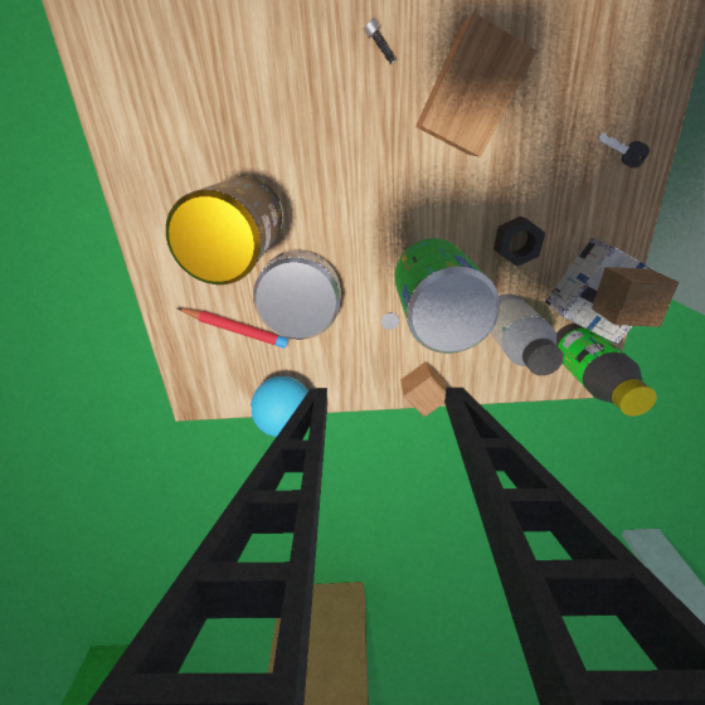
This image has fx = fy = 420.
For this image, is the coin near (389, 321) less than 20 cm away from the camera?
no

Is the block near (475, 86) less than 50 cm away from where the picture was taken?
yes

i need the depth for the nut near (529, 246)
Measure in centimeters. Tell me briefly.
About 40 cm.

The can near (445, 296) is less than 70 cm from camera, true?
yes

The bottle near (526, 336) closer than 15 cm to the lens?
no

How far from the camera would you say the bolt near (379, 39) is in centimeters? Tell me briefly.
Roughly 33 cm from the viewpoint.

Looking at this photo, what's the depth of the surface at (325, 18) in centimeters? Tell me briefly.
Roughly 33 cm.

What's the z-distance of the surface at (349, 416) from the camera in centimeters? Answer in a sentence.
The surface at (349, 416) sits about 148 cm away.

